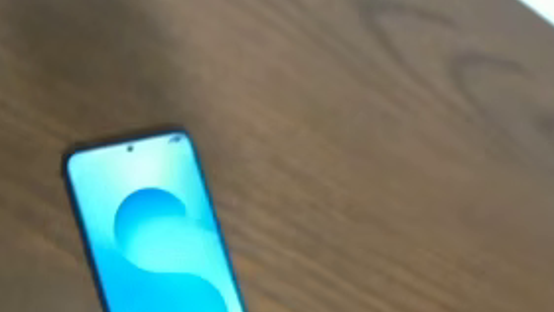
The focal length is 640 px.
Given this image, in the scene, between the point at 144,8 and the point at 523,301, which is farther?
the point at 523,301

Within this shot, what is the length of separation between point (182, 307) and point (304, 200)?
112 millimetres

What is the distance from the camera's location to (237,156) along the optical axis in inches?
15.16

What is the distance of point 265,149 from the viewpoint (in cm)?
39.7

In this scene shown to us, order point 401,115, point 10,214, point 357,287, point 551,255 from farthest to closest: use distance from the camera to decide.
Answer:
point 551,255 → point 401,115 → point 357,287 → point 10,214

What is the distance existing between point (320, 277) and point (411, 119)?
0.476 feet

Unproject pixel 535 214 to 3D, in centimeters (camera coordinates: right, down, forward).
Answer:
(20.4, 4.7, 52.0)

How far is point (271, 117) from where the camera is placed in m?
0.407

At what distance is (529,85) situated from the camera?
56.0cm

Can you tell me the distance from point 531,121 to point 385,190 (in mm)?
180

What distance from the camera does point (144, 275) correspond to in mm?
324

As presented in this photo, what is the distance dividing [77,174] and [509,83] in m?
0.373

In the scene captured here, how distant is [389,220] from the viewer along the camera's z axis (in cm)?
43.6

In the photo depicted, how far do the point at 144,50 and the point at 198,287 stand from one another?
0.139 meters

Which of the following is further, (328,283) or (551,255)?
(551,255)

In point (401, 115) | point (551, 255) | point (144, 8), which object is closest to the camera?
point (144, 8)

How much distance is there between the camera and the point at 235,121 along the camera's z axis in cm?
39.2

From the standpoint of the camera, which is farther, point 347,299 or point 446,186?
point 446,186

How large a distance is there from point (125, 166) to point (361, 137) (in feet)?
0.574

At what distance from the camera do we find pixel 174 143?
13.95 inches

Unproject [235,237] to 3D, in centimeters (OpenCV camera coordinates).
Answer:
(-2.5, 4.8, 36.9)

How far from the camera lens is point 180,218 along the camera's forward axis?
34.3cm

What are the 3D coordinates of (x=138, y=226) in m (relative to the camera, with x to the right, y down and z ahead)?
(-0.072, 0.037, 0.330)
